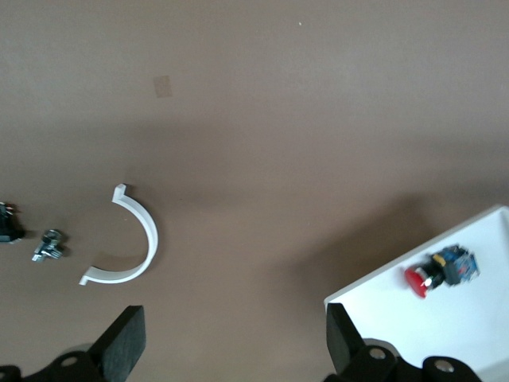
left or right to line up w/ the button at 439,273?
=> right
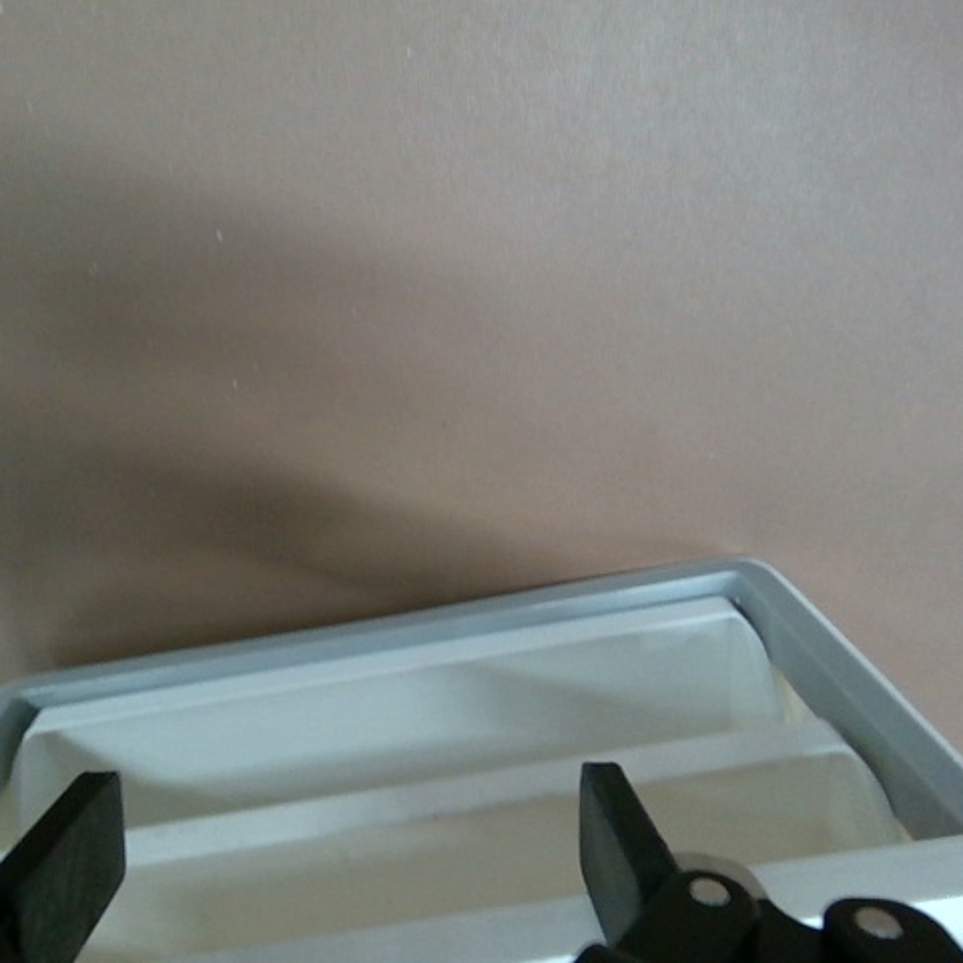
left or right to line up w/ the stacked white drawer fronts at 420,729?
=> right
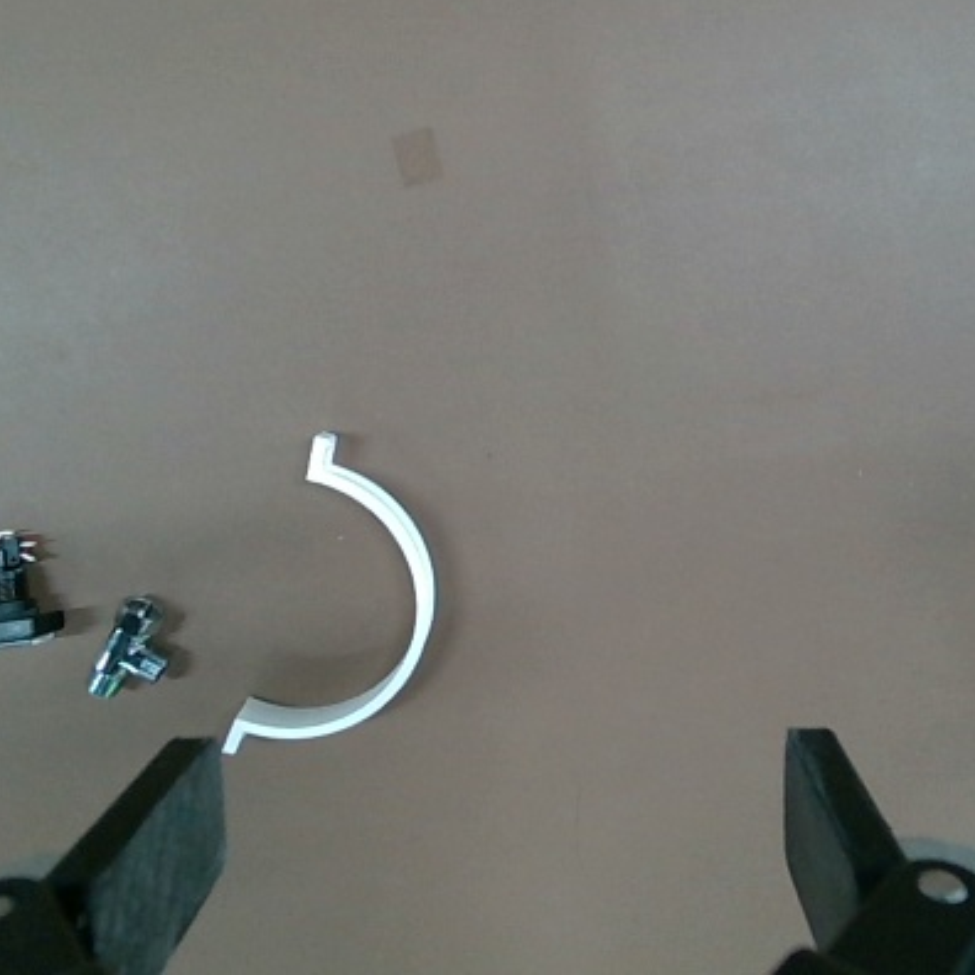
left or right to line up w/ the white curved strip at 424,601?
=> left
